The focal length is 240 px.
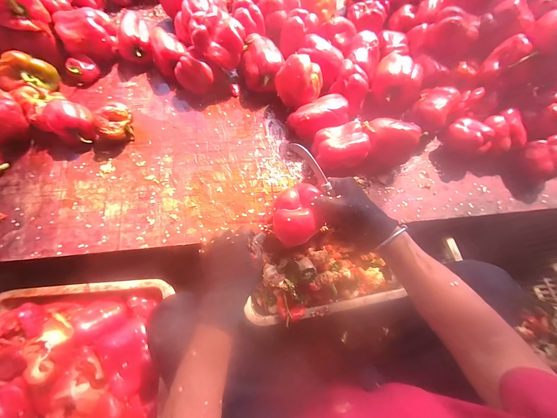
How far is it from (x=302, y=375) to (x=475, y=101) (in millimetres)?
628

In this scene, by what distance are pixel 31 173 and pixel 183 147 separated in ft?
0.995

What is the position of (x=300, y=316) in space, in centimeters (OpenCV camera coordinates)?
(4.0, 20.1, 45.6)

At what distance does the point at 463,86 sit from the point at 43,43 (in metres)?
0.934

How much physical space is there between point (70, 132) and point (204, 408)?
0.544 meters

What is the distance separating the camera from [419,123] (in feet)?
1.755

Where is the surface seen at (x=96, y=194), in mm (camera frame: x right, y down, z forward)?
(-362, -29, 486)

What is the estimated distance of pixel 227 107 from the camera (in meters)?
0.563

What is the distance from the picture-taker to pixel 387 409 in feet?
0.823

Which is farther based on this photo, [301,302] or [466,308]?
[301,302]

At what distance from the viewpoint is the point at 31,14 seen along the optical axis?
488mm

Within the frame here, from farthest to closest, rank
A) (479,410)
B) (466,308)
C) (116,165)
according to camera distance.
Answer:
1. (116,165)
2. (466,308)
3. (479,410)

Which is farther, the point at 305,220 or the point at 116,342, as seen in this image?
the point at 116,342

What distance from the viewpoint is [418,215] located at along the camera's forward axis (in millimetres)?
489

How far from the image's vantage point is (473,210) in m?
0.499

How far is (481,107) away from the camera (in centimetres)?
50.5

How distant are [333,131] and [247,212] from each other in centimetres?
23.1

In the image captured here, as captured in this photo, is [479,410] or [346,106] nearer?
[479,410]

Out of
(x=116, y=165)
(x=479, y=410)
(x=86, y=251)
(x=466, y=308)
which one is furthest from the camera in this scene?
(x=116, y=165)

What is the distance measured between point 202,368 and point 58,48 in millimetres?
737

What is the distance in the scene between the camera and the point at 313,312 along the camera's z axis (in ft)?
1.547

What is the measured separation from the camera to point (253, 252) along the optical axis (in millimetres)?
349

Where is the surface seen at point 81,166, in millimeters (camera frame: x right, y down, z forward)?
(-406, -88, 503)
